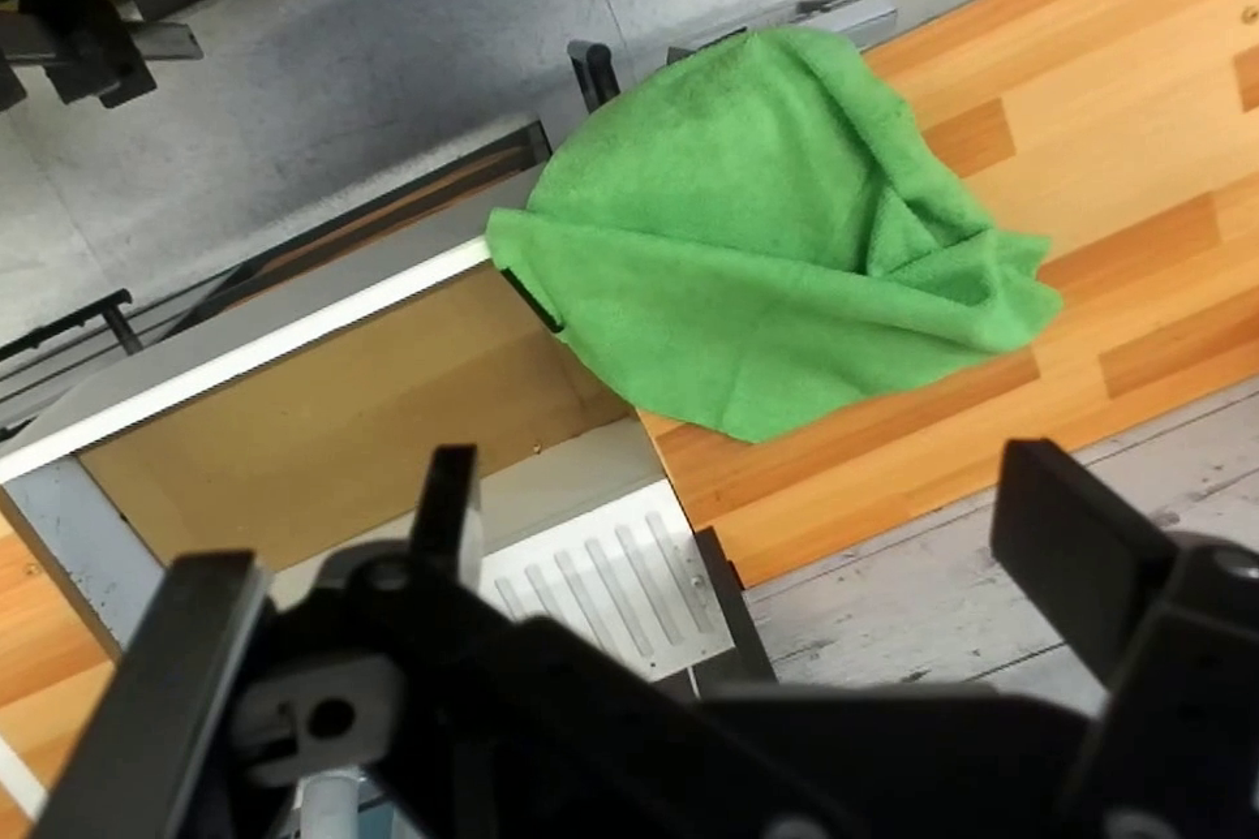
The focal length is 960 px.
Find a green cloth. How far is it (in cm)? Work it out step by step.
Pixel: (764, 261)
Opposite edges: (615, 100), (903, 390)
Apparent size = √((903 − 615)² + (390 − 100)²) = 409 px
Actual size ≈ 20.0 cm
Depth = focal length × actual size ÷ apparent size = 960 × 20.0 ÷ 409 = 46.9 cm
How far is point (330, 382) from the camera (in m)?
0.585
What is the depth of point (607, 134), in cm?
46.8
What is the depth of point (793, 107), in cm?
42.9
